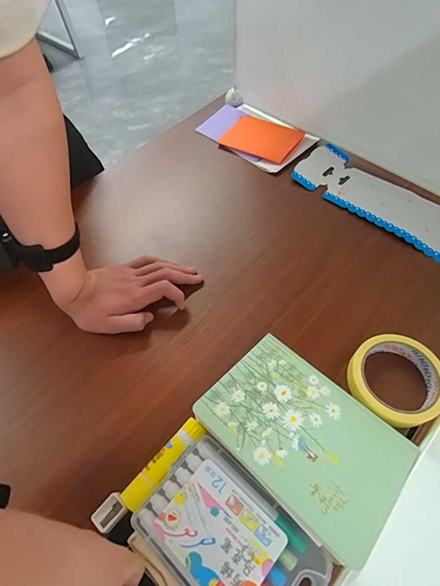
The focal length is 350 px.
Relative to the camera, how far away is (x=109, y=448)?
36.5cm

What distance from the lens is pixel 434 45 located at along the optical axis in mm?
301

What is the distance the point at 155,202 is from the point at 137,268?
157mm

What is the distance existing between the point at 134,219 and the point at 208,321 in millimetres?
231

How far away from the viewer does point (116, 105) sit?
6.609 ft

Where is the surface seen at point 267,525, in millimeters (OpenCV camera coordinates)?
(42, 204, 303)

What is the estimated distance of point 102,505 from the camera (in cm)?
33.5

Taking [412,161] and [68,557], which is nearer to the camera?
[68,557]

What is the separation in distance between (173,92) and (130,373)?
192.7cm

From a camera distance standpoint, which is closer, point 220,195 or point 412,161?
point 412,161

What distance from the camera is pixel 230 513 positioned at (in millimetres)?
309

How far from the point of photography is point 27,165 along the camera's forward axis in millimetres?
297

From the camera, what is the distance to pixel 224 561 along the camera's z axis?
29.2 cm

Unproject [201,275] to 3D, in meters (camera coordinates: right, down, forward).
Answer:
(-0.026, -0.025, 0.481)

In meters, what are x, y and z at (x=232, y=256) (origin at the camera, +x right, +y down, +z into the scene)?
(0.018, -0.053, 0.497)

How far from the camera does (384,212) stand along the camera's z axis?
0.513 m

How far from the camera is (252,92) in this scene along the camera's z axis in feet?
2.123

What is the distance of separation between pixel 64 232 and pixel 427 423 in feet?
1.408

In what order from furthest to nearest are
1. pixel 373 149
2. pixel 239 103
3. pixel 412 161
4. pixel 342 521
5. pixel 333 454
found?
1. pixel 239 103
2. pixel 373 149
3. pixel 412 161
4. pixel 333 454
5. pixel 342 521

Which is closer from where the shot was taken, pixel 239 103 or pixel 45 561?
pixel 45 561

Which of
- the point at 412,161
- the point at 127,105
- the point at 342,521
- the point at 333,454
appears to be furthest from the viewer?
the point at 127,105

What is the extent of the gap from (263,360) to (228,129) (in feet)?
1.611

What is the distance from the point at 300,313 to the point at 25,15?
1.305 feet
